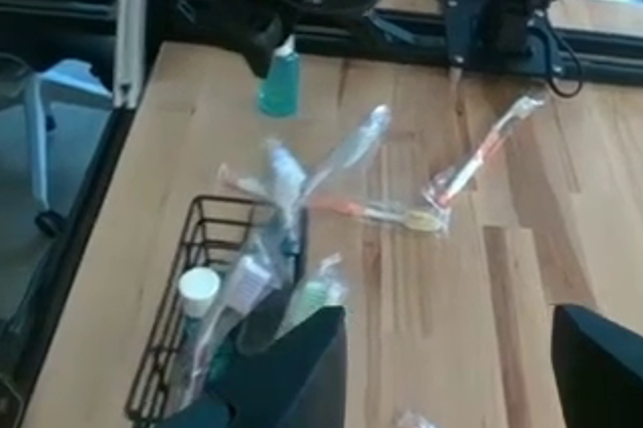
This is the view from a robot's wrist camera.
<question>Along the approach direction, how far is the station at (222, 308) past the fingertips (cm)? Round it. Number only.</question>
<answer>17</answer>
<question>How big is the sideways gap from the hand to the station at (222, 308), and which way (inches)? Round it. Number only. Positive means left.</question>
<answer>4</answer>
